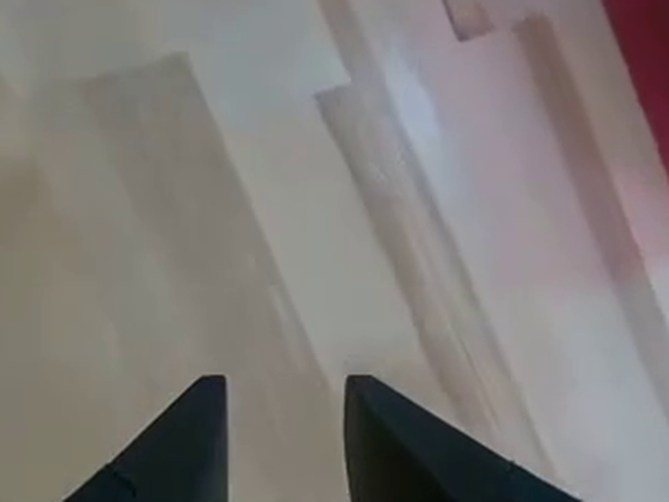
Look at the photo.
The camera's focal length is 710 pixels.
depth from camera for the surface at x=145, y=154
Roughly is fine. It's roughly 6 in from the lens.
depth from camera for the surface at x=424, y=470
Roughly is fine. It's roughly 3 in from the lens.
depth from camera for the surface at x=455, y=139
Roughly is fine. It's roughly 8 in from the lens.
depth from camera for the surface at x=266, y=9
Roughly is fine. It's roughly 7 in from the lens.
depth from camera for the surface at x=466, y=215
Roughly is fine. It's roughly 8 in from the lens.
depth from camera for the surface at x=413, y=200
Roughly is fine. It's roughly 8 in from the lens.
